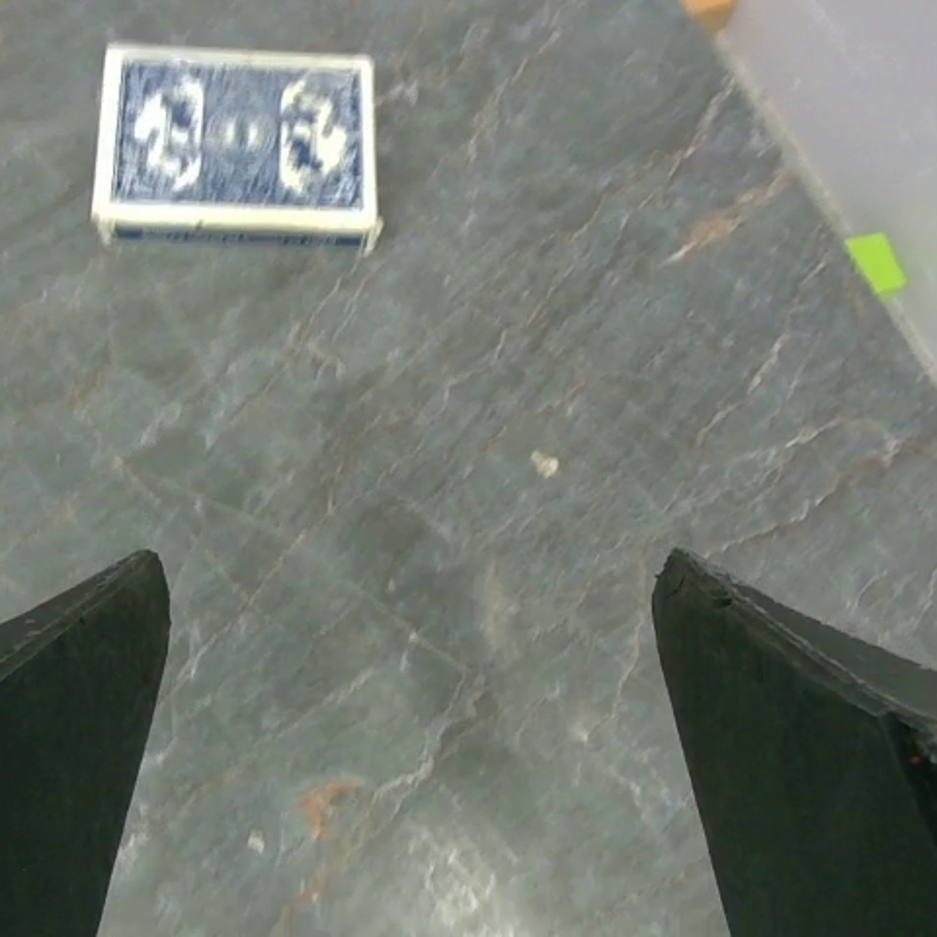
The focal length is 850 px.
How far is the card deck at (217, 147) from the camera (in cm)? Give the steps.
Physical size: about 8.9 cm
Opposite edges: (99, 142), (376, 155)
Size in pixels = sqrt((376 - 99)^2 + (155 - 142)^2) = 277 px
Distance = focal length * physical size / size in pixels = 850 * 8.9 / 277 = 27.3 cm
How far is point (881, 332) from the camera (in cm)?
30.8
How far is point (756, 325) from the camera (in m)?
0.302
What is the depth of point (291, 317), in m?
0.281
